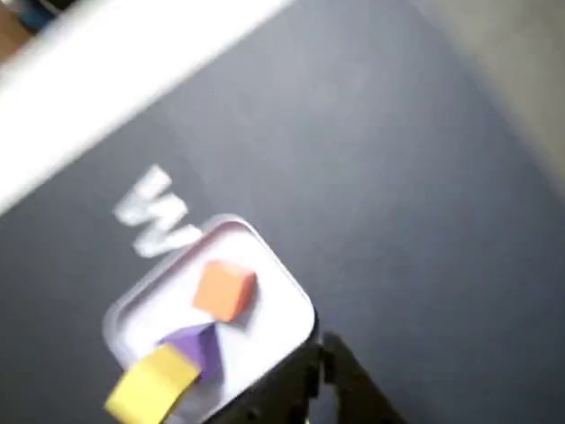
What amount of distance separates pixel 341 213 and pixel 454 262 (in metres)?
0.074

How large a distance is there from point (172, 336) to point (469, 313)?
18.2cm

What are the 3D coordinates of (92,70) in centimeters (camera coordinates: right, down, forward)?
(-14.0, -10.4, 23.1)

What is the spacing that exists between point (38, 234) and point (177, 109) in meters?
0.134

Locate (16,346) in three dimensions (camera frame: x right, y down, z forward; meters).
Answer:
(-0.189, 0.096, 0.215)

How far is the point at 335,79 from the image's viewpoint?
0.684 ft

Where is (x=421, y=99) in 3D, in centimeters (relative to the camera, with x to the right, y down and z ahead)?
(8.9, -7.2, 20.3)

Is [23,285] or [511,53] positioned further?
[511,53]

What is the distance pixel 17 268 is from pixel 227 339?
161 mm

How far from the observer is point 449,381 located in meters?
0.188

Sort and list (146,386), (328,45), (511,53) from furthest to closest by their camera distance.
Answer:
(511,53)
(328,45)
(146,386)

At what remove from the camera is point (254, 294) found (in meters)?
0.203

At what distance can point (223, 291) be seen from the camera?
0.599 feet

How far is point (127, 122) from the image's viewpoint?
22.0 centimetres

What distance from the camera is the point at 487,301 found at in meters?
0.190

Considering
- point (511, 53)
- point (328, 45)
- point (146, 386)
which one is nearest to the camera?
point (146, 386)

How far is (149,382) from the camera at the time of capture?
15.8 centimetres

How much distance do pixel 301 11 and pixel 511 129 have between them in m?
0.156

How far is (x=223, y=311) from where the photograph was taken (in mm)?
182

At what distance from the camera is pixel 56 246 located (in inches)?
8.67

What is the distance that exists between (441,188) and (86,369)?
264 millimetres

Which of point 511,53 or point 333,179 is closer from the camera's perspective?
point 333,179

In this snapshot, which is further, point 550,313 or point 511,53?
point 511,53
